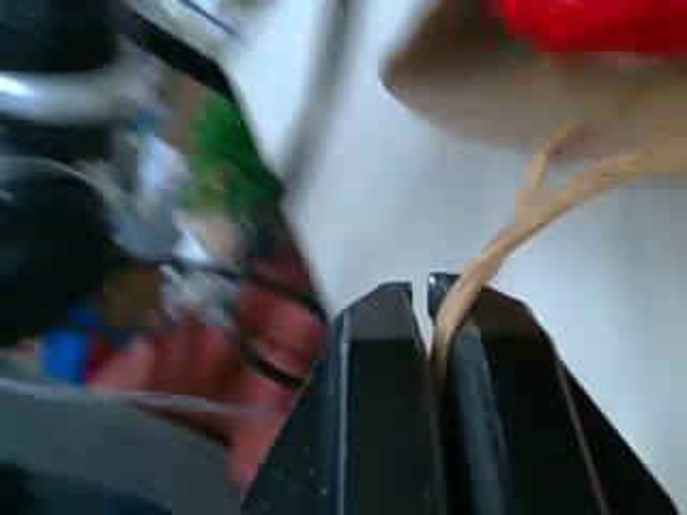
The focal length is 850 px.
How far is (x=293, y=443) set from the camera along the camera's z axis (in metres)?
0.07

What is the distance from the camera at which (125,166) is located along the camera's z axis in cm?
29.7

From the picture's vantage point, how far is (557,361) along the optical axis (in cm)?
7.1

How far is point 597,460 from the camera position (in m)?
0.07

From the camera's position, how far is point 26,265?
0.914 ft

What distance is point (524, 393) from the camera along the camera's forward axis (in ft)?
0.22

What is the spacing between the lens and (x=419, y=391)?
6.8 centimetres

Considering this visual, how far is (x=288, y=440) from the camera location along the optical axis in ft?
0.22

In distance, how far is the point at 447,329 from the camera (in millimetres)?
76
